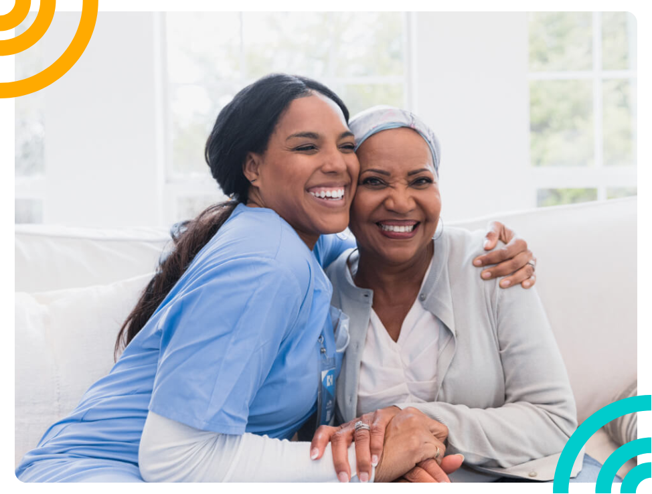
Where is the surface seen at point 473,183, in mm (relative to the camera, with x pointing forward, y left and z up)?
(3213, -747, 324)

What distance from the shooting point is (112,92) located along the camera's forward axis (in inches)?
126

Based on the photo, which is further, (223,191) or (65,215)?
(65,215)

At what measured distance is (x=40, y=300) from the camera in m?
1.74

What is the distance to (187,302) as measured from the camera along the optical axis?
1120 millimetres

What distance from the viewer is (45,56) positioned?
3.28m

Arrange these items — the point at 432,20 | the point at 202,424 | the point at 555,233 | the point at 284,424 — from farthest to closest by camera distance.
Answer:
the point at 432,20, the point at 555,233, the point at 284,424, the point at 202,424

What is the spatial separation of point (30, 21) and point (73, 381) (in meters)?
2.63

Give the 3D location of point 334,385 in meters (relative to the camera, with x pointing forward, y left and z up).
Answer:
(1.48, -0.02, -0.32)

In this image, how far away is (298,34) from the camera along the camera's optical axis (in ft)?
11.1

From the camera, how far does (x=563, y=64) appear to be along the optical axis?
341cm

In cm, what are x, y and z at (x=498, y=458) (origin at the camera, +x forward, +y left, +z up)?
(140, -38, -47)

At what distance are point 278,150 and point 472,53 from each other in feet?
6.95

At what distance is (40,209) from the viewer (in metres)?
3.48

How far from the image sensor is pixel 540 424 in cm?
142

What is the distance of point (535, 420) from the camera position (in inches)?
56.1

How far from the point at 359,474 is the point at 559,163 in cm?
271

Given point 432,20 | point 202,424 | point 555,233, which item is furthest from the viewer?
point 432,20

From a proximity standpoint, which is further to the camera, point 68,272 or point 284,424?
point 68,272

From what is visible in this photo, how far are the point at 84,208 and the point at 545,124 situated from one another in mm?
2465

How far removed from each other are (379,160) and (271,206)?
29 centimetres

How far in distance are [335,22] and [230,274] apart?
2.60 m

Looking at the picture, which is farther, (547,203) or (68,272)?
(547,203)
